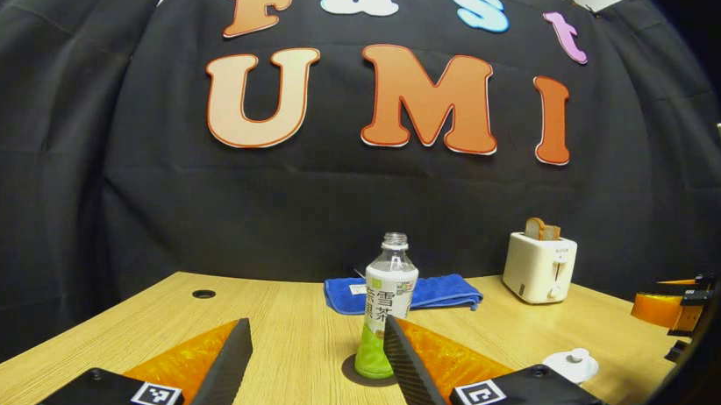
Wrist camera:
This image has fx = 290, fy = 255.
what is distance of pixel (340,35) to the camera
0.368 m

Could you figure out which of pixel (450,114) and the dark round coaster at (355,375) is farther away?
Pixel (450,114)

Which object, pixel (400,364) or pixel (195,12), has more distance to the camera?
Pixel (195,12)

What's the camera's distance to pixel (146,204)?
0.326 m

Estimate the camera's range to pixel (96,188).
0.305 m

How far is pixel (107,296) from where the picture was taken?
0.305 m

